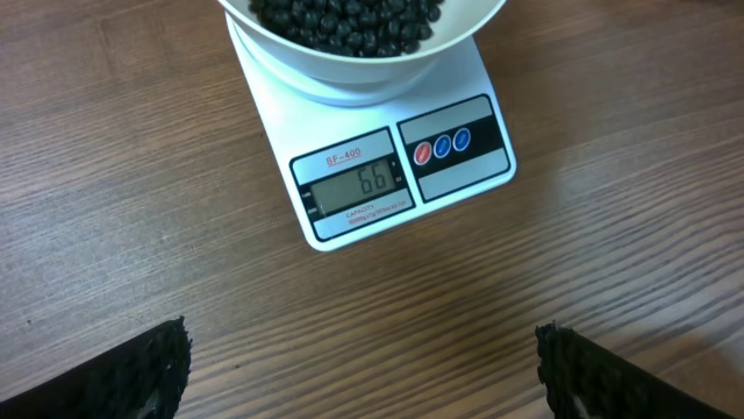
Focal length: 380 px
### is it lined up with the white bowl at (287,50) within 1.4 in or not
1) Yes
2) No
2

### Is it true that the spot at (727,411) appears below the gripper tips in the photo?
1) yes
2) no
1

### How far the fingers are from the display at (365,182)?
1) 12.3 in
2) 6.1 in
2

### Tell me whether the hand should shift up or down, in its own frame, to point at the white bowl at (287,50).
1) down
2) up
2

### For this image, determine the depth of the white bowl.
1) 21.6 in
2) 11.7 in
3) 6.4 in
3

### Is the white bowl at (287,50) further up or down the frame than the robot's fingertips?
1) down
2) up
2

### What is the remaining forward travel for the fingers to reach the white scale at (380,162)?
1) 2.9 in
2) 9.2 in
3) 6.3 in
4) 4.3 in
3

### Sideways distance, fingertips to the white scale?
right 0.2 in

